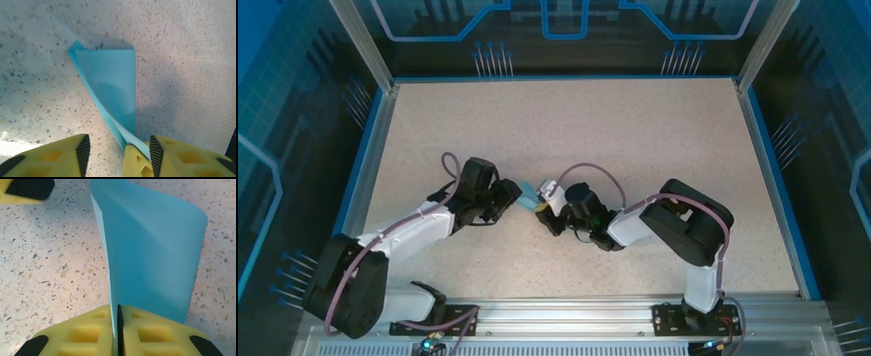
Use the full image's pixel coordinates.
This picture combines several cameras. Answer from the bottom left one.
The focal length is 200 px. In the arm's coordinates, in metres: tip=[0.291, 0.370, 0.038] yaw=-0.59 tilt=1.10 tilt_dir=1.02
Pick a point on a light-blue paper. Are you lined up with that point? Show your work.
Light-blue paper: at (150, 253)
Spot straight below the gripper: (122, 329)
Error right in the image ≈ 0.021 m
Error up in the image ≈ 0.048 m
Image right, in the arm's axes = (cos(yaw), sin(yaw)) = (cos(-0.59), sin(-0.59)) = (0.831, -0.556)
Image up, in the arm's axes = (-sin(yaw), cos(yaw)) = (0.556, 0.831)
Move = error right * image right + error up * image up = 0.021 * (0.831, -0.556) + 0.048 * (0.556, 0.831) = (0.044, 0.028) m
Target = tip + move = (0.291, 0.370) + (0.044, 0.028) = (0.335, 0.398) m
Length of the move = sqrt(0.044^2 + 0.028^2) = 0.052 m
Lined up (within 0.02 m)? 0.052 >= 0.02, so no
